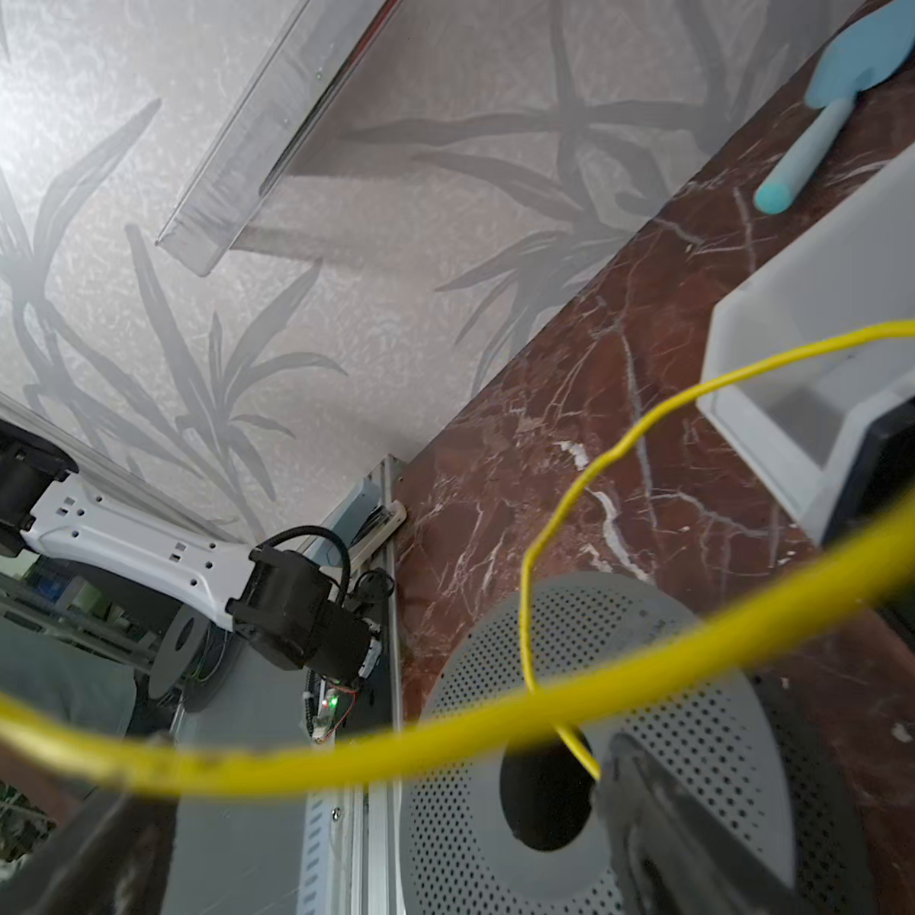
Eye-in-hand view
In the gripper frame, the gray perforated spool at (470, 868)'s up/down displacement from the approach line is 18.6 cm down.
With respect to the gripper tips, the lateral displacement of the gray perforated spool at (470, 868) is 4.4 cm right.
The gray perforated spool at (470, 868) has a depth from the camera of 24.6 cm.
